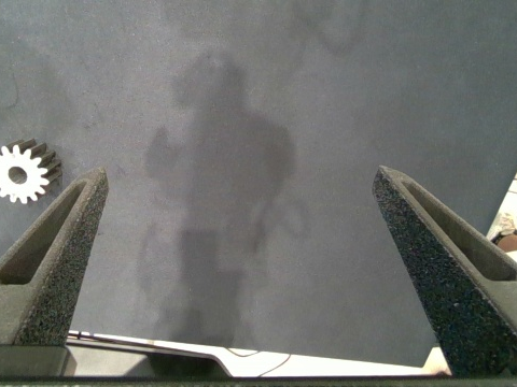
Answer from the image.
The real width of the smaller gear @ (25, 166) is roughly 5.1cm.
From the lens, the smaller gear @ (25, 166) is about 28.4cm away.
